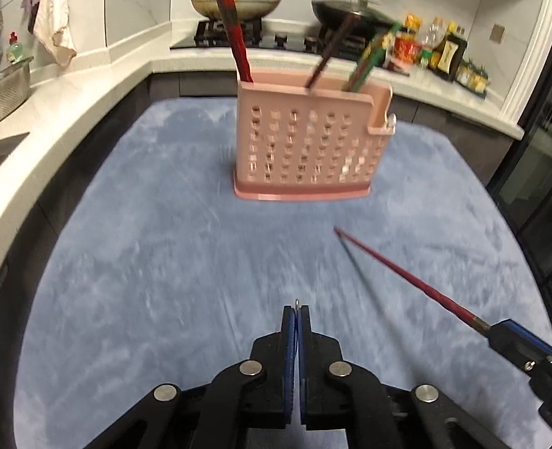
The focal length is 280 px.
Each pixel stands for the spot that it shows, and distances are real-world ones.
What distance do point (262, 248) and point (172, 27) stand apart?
124.0cm

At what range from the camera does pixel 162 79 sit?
2.156 feet

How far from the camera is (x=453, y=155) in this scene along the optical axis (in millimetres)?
513

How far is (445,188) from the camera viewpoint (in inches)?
16.40

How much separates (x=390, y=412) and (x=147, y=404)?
0.067 meters

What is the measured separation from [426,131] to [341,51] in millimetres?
460

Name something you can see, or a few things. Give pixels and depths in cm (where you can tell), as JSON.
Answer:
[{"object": "blue-grey mat", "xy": [138, 264], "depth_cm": 26.7}, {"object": "chopstick", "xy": [410, 278]}]

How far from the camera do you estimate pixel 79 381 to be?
0.176m

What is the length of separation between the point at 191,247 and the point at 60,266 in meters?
0.169

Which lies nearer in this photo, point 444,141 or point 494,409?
point 494,409

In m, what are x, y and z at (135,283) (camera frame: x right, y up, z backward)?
(-0.144, -0.057, -0.253)

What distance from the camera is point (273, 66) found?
0.649m

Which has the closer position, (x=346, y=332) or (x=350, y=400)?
(x=350, y=400)

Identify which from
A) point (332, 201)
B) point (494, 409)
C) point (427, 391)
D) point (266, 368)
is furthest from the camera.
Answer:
point (332, 201)

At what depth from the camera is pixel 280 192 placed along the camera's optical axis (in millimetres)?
344

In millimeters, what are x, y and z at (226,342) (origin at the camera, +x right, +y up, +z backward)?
(-45, -103, -225)

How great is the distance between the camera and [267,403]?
68mm

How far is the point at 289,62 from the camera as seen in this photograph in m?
0.644
